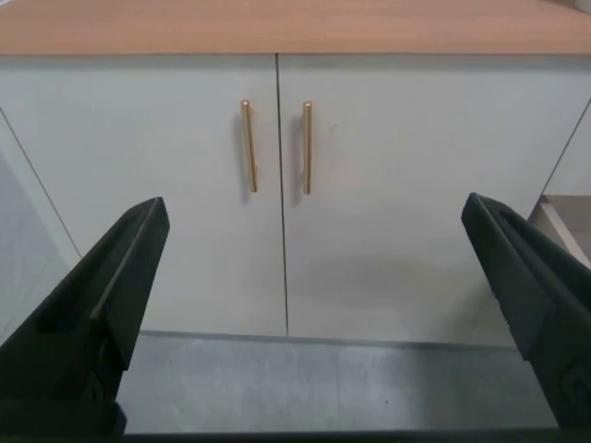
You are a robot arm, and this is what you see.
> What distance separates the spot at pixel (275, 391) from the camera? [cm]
It's about 96.0 cm away.
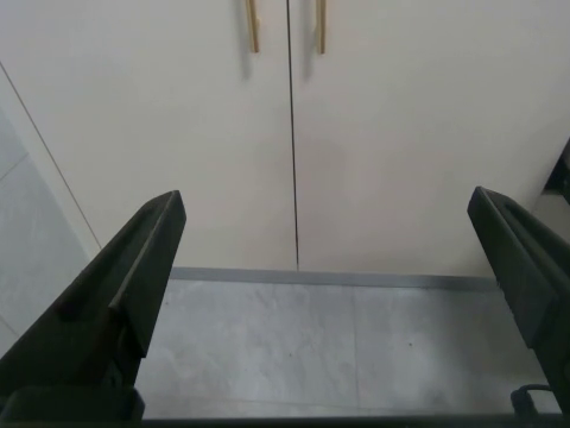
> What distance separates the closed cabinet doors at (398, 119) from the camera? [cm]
It's about 55.7 cm away.
